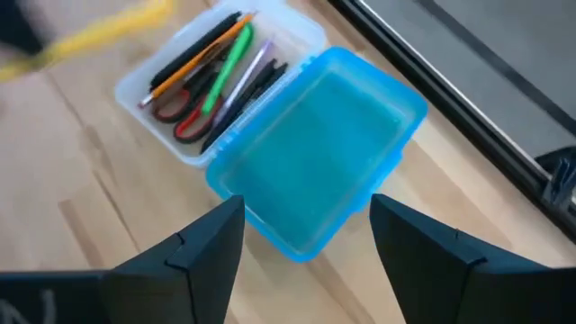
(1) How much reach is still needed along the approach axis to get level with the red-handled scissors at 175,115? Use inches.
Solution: 8.8 inches
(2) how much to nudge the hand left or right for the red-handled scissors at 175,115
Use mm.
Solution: 135 millimetres left
